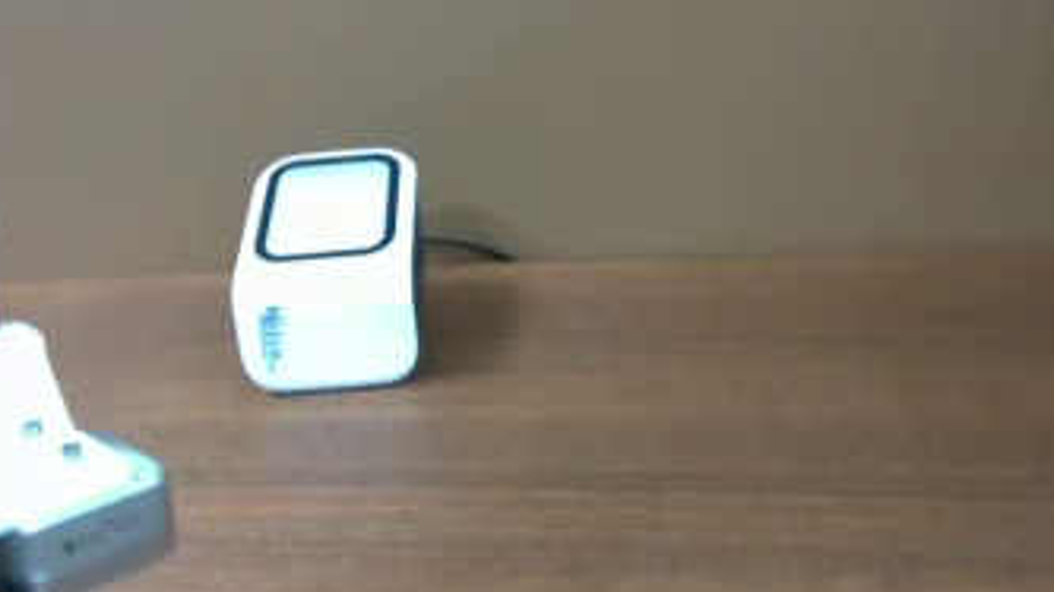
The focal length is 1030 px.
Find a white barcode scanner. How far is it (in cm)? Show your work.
Pixel: (327, 277)
Endpoints: (235, 270), (419, 270)
Apparent size = 419 - 235 = 184 px
True size: about 9.2 cm
Depth = focal length * true size / apparent size = 1030 * 9.2 / 184 = 51.5 cm
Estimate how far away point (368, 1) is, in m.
0.584
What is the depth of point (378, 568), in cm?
39.4
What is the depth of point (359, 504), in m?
0.431
